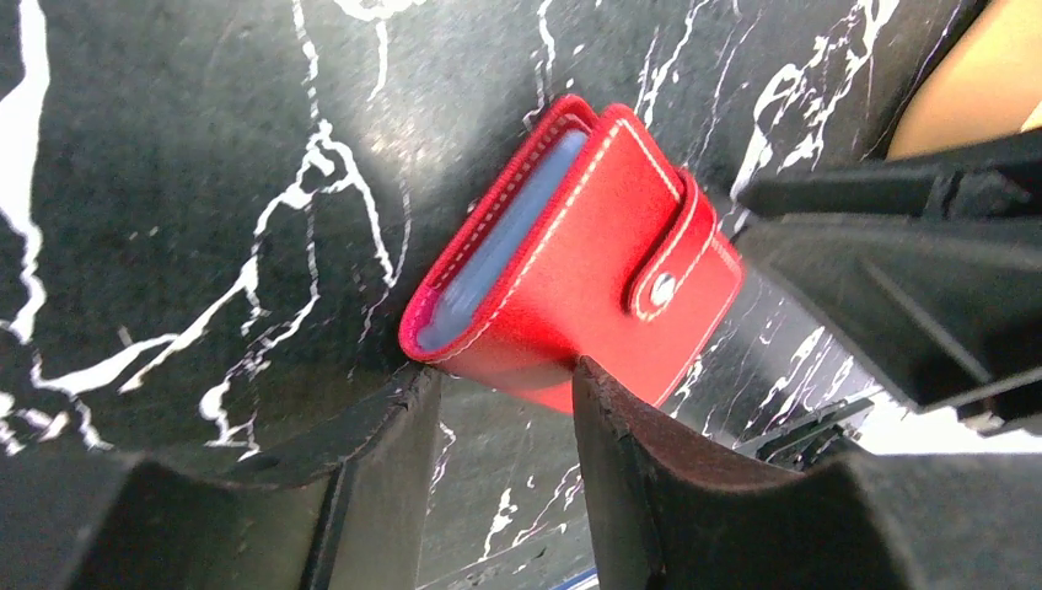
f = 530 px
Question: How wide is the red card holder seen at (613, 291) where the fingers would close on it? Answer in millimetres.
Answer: 71

